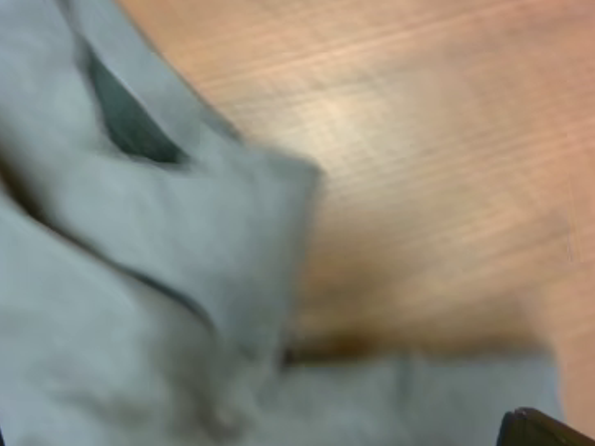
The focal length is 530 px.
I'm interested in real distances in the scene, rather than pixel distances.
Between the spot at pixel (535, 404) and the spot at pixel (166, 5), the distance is 25.5 cm.
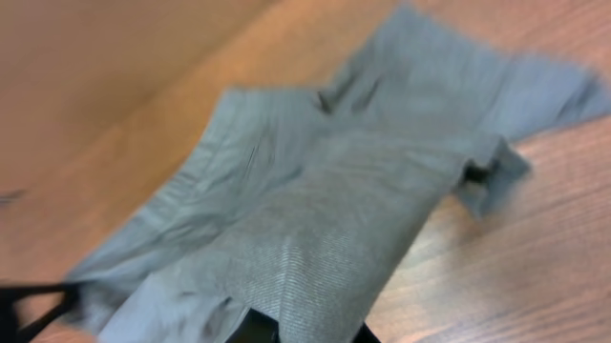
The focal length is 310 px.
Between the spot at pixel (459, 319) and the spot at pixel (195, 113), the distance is 57.2 cm.
